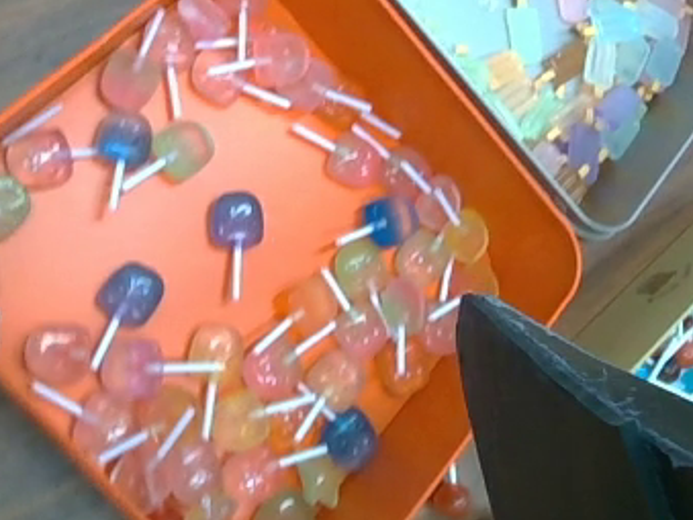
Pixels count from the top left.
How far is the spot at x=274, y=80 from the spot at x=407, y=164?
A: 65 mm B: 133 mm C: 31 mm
A
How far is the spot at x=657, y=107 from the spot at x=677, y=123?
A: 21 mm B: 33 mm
B
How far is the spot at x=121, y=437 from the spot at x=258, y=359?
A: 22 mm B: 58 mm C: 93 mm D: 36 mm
B
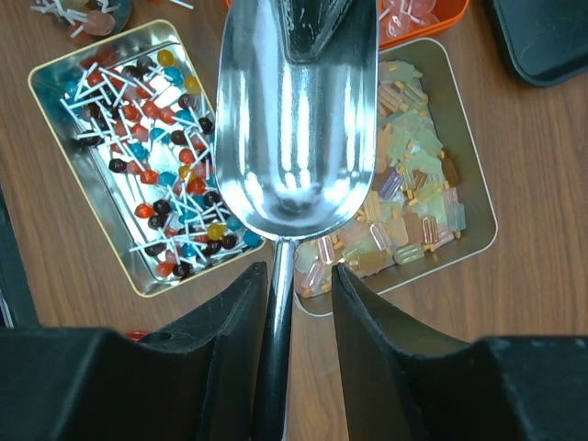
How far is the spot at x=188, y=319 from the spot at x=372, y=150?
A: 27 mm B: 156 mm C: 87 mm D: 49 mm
C
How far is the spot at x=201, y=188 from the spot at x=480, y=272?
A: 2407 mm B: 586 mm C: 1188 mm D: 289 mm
D
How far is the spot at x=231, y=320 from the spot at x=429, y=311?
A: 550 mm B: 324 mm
B
